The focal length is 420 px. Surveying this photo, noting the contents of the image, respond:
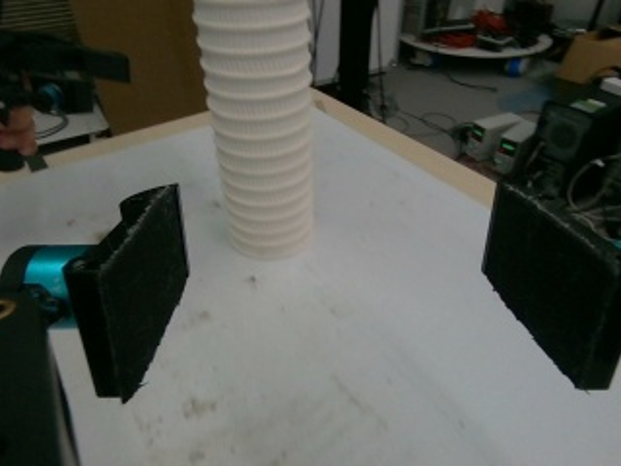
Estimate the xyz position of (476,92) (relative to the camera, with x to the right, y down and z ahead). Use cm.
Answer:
(91.6, -77.8, 234.0)

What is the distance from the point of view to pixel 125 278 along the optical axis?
7.8 centimetres

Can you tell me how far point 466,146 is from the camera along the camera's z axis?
1791 mm

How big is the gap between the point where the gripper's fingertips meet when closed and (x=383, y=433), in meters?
0.185

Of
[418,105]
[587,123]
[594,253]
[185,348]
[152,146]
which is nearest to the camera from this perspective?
[594,253]

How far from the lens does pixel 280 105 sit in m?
0.292

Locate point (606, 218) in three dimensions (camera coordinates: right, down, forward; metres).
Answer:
(0.998, -0.049, 1.433)

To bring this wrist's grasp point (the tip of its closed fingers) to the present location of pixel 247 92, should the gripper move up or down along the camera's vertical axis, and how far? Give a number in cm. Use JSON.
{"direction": "up", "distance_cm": 10.1}

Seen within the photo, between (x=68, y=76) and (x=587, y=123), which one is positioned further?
(x=587, y=123)

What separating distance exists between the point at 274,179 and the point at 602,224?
4.889ft

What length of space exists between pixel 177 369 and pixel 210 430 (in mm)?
52

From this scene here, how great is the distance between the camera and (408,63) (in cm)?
271.6

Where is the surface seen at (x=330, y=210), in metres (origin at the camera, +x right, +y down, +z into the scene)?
(0.020, -0.023, 0.430)

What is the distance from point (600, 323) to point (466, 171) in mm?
459

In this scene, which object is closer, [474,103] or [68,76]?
[68,76]

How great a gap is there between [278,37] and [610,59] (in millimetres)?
2415

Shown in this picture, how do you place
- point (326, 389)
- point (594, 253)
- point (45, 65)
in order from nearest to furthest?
1. point (594, 253)
2. point (326, 389)
3. point (45, 65)

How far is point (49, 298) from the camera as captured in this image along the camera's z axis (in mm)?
77

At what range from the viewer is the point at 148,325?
0.088m

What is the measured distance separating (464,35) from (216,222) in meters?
2.620

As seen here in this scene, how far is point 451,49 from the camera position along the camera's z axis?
8.169ft

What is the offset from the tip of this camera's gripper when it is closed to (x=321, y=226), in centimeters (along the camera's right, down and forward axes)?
(0.4, -1.3, 29.9)

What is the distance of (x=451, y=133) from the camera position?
1.969 m

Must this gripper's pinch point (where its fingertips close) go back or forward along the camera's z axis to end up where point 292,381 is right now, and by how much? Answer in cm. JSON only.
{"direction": "forward", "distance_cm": 16.8}

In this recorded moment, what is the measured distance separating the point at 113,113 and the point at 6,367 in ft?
6.711

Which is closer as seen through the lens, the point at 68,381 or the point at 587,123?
the point at 68,381

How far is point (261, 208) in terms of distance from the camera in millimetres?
340
